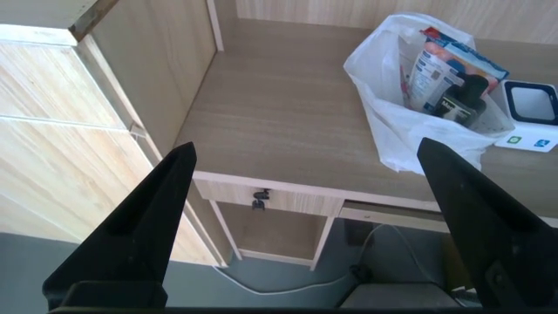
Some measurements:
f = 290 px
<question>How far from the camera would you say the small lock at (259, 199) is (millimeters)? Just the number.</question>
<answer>522</answer>
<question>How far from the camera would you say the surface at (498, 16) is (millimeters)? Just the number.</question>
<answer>637</answer>
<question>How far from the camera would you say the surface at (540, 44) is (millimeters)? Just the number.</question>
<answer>677</answer>
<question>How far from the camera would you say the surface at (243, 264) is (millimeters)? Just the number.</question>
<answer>1065</answer>
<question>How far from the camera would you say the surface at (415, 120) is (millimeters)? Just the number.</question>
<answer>425</answer>
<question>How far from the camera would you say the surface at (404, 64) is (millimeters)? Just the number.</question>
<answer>591</answer>
